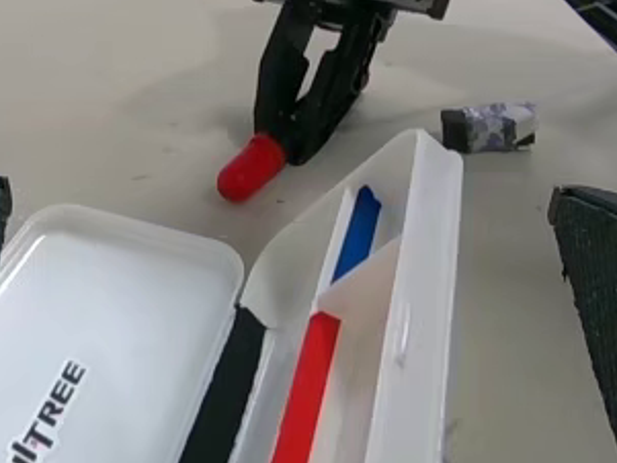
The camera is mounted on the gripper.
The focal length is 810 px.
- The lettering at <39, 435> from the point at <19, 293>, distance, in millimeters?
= 70
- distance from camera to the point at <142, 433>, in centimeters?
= 23.9
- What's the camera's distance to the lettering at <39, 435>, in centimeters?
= 23.8
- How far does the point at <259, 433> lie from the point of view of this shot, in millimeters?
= 241
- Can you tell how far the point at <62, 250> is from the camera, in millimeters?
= 312
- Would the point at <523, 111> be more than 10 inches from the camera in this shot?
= yes
